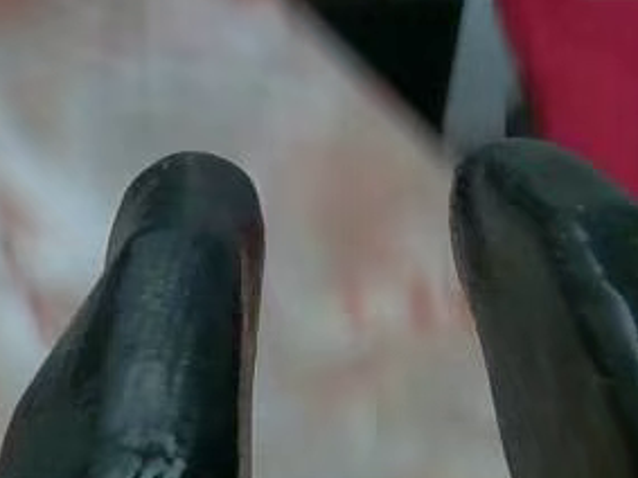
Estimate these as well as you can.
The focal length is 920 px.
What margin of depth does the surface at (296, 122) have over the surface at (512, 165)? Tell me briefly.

That's about 367 mm.

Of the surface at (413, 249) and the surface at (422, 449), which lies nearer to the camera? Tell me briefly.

The surface at (422, 449) is closer.

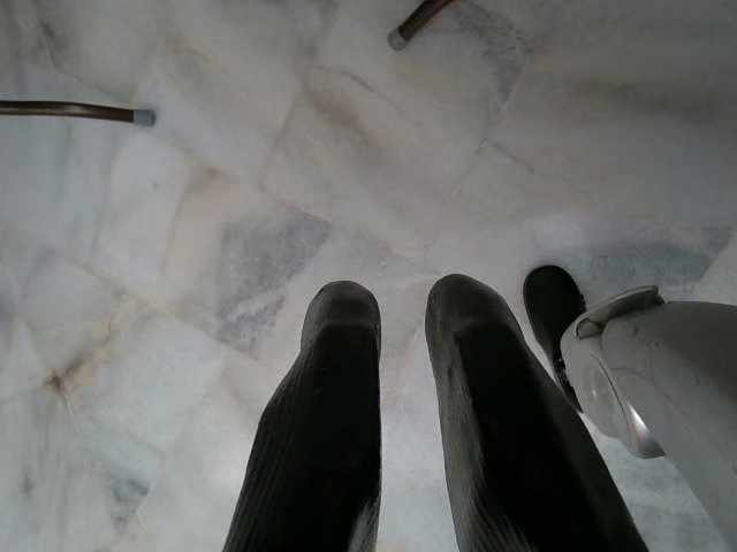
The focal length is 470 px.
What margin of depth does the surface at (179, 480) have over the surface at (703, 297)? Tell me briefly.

That's about 222 mm.

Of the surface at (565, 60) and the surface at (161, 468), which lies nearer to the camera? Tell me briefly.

The surface at (565, 60) is closer.

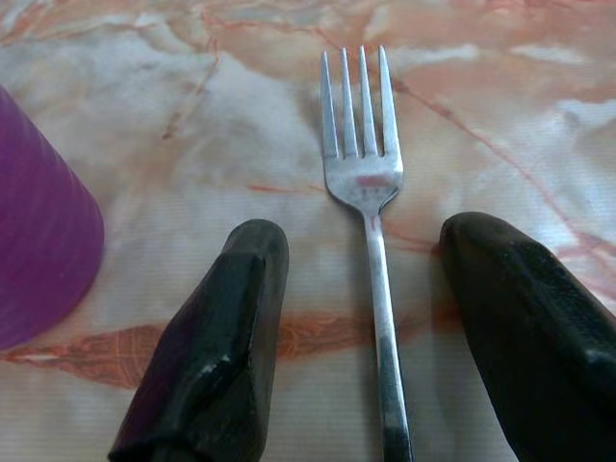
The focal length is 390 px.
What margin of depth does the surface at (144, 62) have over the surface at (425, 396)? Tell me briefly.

That's about 76 mm.

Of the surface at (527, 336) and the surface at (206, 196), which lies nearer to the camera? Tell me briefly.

The surface at (527, 336) is closer.

